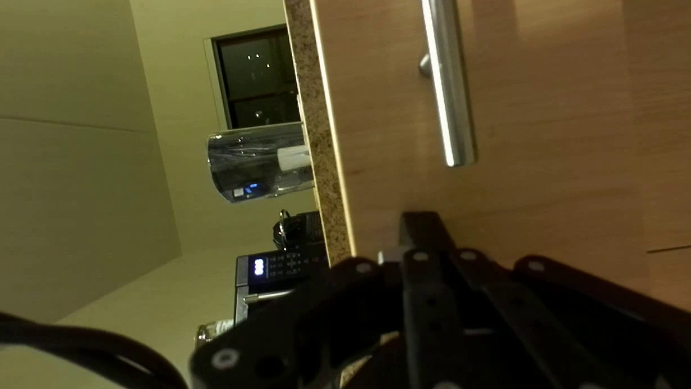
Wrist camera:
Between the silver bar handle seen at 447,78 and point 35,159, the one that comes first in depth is the silver bar handle seen at 447,78.
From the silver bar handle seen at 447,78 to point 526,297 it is 0.08 metres.
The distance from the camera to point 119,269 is 4.12 metres.
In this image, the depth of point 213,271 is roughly 4.43 metres.
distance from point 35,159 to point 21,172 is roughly 0.18 metres
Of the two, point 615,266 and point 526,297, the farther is point 615,266.
